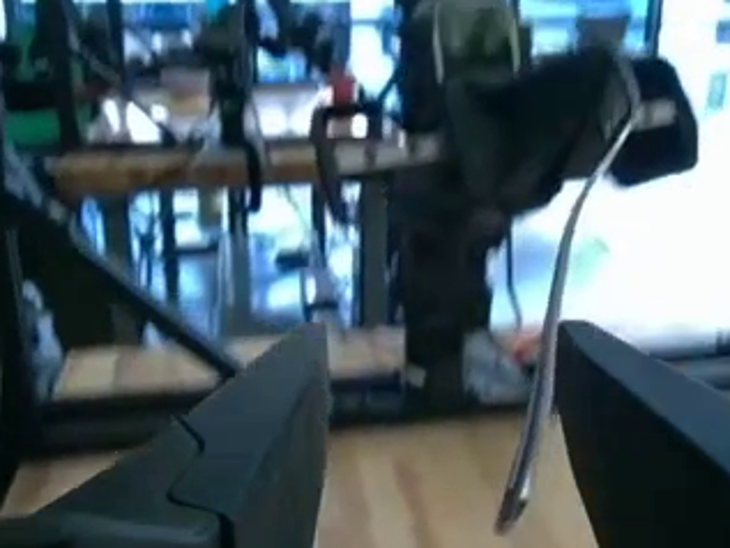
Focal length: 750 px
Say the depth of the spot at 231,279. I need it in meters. It's about 2.732 m away.
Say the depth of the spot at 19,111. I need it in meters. It's about 1.639 m away.
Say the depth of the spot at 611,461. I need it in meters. It's about 0.089 m away.
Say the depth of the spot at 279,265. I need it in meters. It's about 2.719 m away.
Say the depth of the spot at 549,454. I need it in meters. It's about 0.629 m away.
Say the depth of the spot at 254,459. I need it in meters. It's about 0.068 m away.
